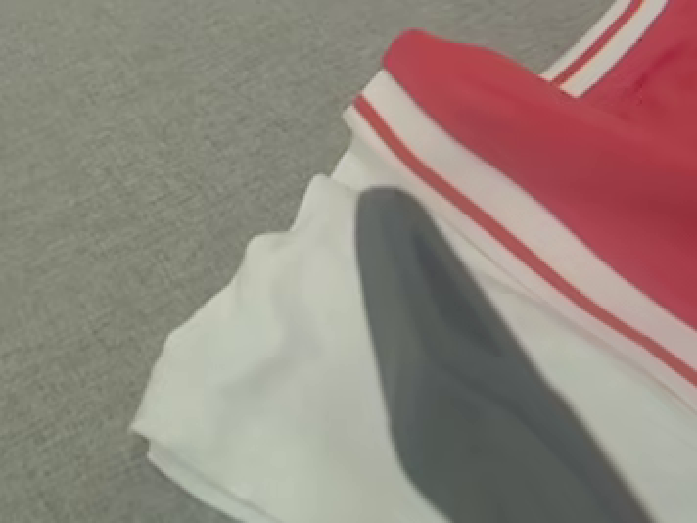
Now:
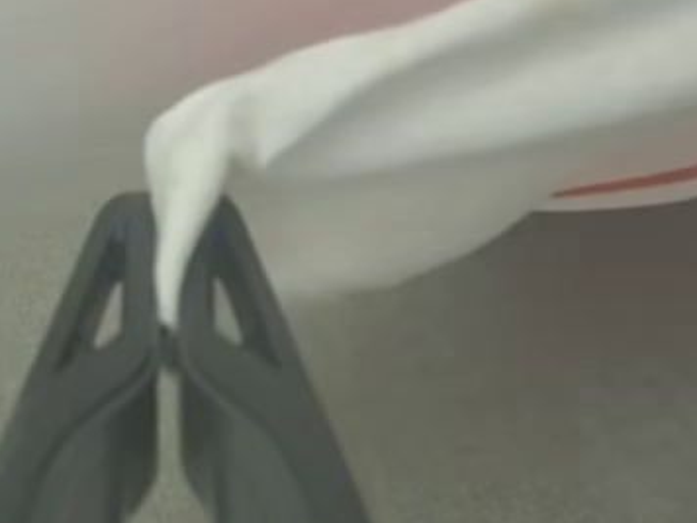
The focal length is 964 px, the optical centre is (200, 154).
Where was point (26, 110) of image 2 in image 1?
out of view
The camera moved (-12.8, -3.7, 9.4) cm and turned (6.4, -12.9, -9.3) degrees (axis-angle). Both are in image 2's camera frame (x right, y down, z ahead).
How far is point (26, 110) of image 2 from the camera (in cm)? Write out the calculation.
Match in image 1: out of view, so can't triangulate
Depth by eye: about 42.6 cm
